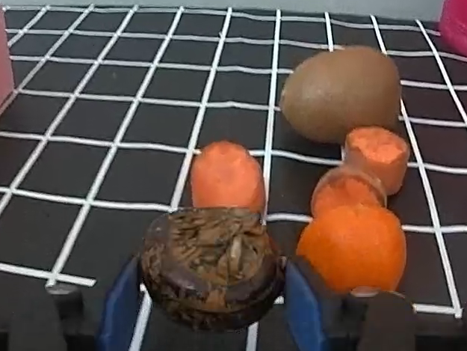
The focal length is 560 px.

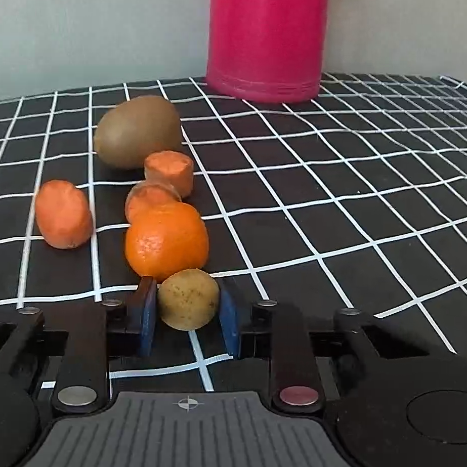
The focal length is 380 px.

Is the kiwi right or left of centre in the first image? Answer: Right
